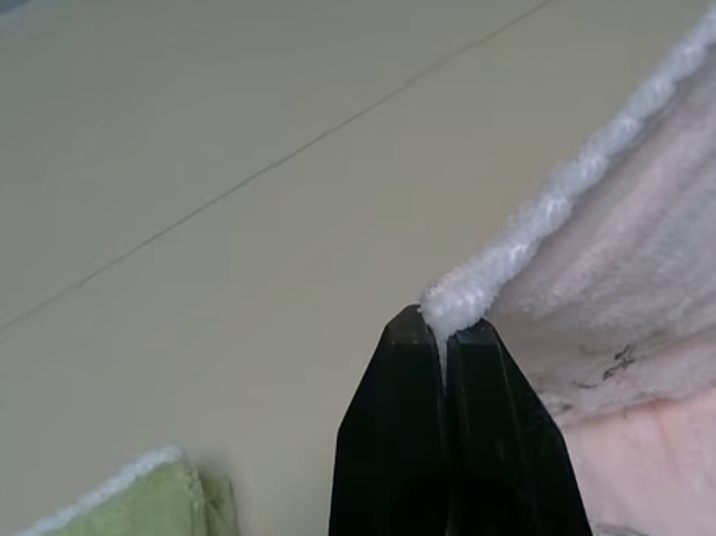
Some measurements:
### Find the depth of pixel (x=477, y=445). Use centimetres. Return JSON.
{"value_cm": 7.9}

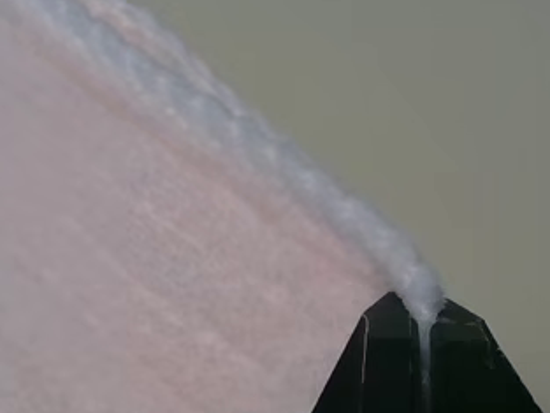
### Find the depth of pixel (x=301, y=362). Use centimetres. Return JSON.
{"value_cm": 14.2}

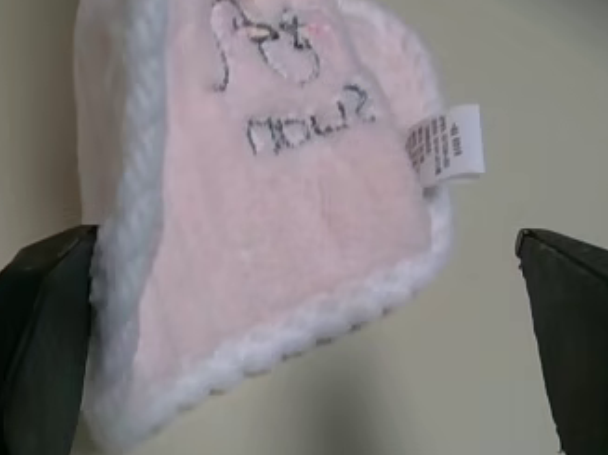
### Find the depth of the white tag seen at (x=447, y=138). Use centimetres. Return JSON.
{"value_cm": 21.8}

